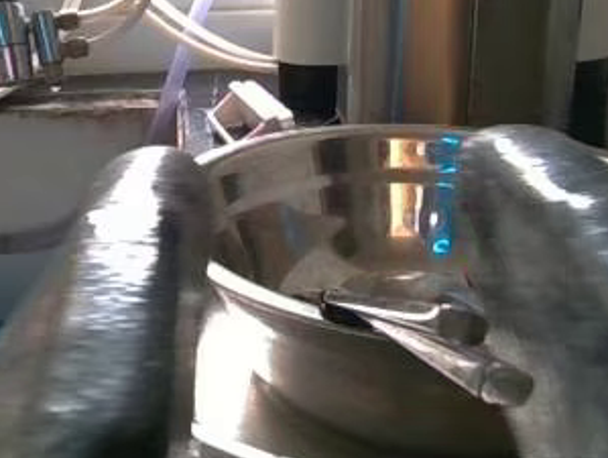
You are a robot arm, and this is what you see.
the point at 346,275 camera depth ... 0.245 m
the point at 334,76 rearward offset from the point at 497,387 ... 0.413 m
measured depth of the point at 344,194 ... 0.256 m
the point at 74,351 compared to the point at 399,216, nearer ... the point at 74,351
3D dist the point at 399,216 to the point at 346,275 ... 0.026 m
